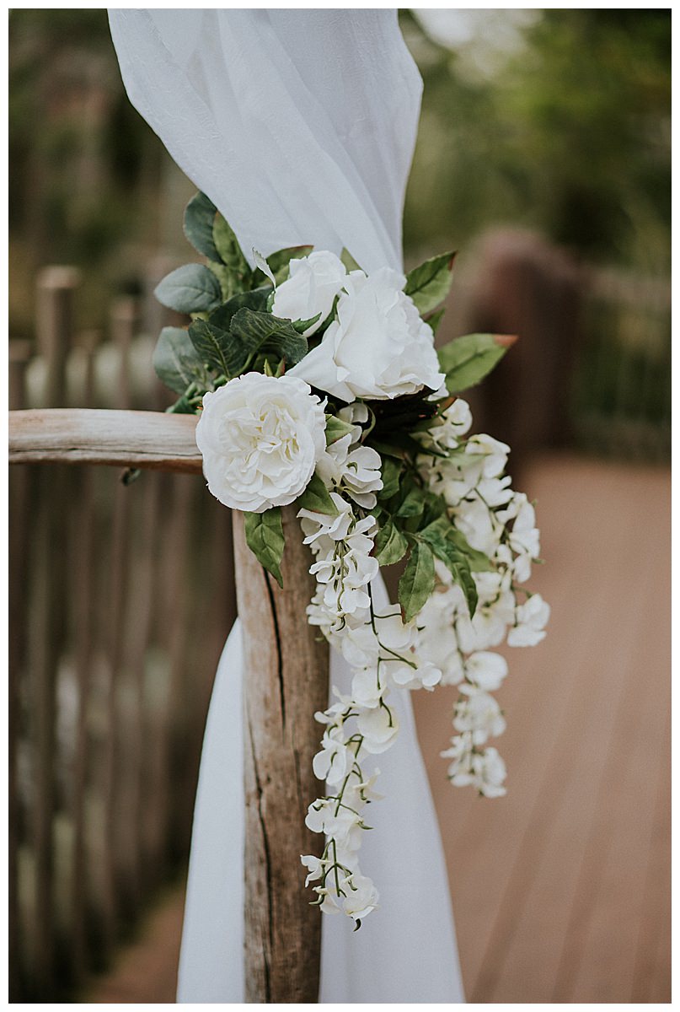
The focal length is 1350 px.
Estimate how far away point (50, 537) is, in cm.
151.9
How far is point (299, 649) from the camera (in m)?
1.062
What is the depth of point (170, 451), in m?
1.011
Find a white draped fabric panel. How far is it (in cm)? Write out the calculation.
Pixel: (301, 186)
Endpoints: (272, 16), (336, 1001)
Span in pixels = √((336 - 272)² + (1001 - 16)²) = 987 px
Actual span ≈ 76.3 cm
Distance = focal length · actual span / span in pixels = 1350 · 76.3 / 987 = 104.4 cm
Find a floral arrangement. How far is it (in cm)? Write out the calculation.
Pixel: (361, 497)
Endpoints: (200, 193), (377, 901)
Span in pixels = √((377 - 200)² + (901 - 193)²) = 730 px
Actual span ≈ 53.2 cm
Distance = focal length · actual span / span in pixels = 1350 · 53.2 / 730 = 98.4 cm
